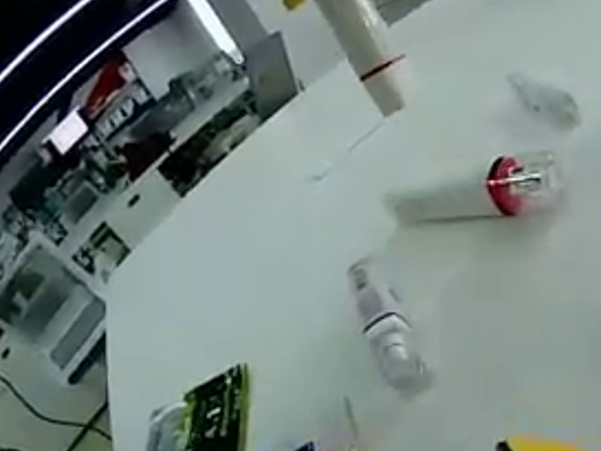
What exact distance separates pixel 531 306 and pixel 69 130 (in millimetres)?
5378

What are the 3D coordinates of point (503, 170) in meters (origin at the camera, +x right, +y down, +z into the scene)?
(0.156, -0.044, 0.336)

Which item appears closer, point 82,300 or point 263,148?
point 263,148

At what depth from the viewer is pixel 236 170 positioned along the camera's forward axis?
3.405 feet

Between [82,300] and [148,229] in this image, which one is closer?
[82,300]

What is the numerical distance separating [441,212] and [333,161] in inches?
12.56

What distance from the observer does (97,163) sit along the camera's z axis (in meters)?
3.153

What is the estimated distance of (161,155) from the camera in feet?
8.309

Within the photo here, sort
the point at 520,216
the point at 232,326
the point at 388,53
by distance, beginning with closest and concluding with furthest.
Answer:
the point at 388,53 < the point at 520,216 < the point at 232,326

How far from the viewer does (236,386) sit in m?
0.411

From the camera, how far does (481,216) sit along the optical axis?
1.203 feet

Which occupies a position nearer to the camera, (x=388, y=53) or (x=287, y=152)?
(x=388, y=53)

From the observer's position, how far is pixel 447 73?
69.3cm

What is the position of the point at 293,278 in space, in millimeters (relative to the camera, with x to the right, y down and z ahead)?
(-8, 56, 497)

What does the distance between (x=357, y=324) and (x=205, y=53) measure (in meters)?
5.624

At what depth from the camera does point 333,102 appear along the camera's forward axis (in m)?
0.966

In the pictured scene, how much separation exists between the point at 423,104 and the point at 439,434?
512 mm

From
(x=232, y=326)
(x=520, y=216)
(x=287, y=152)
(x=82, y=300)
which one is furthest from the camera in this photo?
(x=82, y=300)

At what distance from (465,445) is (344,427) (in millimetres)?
94

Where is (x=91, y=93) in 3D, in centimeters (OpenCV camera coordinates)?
(-267.0, -155.2, 515.4)

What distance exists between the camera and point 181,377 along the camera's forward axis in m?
0.501

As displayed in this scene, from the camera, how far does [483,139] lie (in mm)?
463

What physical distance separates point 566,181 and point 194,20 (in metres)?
5.820
